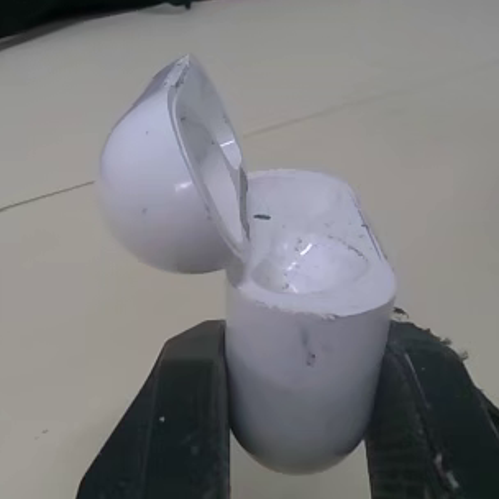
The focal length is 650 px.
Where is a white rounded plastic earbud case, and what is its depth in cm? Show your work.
Pixel: (288, 235)
Edge pixels: (153, 79), (364, 431)
Size in pixels = √((364 − 153)² + (431 − 79)²) = 410 px
Actual size ≈ 5.0 cm
Depth = focal length × actual size / size in pixels = 650 × 5.0 / 410 = 7.9 cm
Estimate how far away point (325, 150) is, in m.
0.302
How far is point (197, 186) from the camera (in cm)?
6.6
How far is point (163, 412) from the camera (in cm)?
7.0
